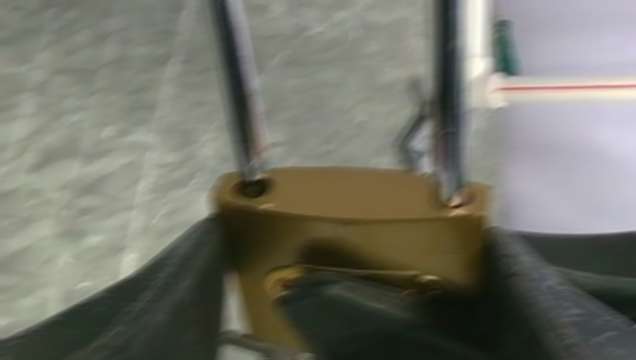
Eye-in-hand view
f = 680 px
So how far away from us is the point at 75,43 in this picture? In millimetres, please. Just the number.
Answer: 354
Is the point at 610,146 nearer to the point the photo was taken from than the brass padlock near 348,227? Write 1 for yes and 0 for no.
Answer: 0
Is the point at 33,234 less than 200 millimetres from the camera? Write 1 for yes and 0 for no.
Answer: 0
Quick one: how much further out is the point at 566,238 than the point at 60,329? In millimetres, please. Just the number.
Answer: 83
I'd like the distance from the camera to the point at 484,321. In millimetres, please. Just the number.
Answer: 139
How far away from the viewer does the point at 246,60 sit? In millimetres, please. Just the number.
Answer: 125
